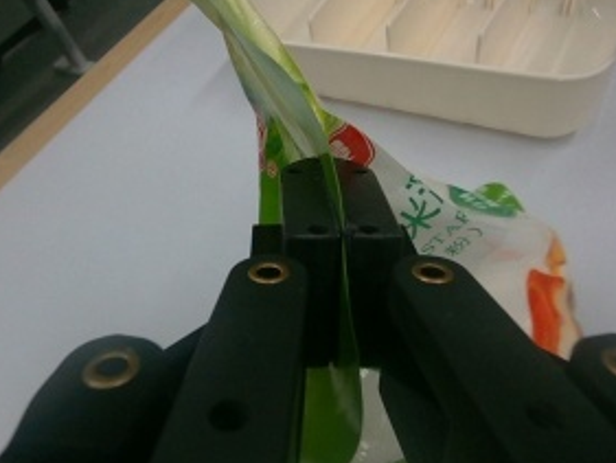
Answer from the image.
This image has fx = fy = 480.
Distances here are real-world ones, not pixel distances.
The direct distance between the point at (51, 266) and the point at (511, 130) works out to 11.6 inches.
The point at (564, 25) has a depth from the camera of 12.8 inches.
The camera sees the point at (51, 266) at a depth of 11.8 inches.
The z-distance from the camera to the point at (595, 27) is 12.4 inches.
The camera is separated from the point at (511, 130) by 10.7 inches.
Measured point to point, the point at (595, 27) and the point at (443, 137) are 5.2 inches apart.
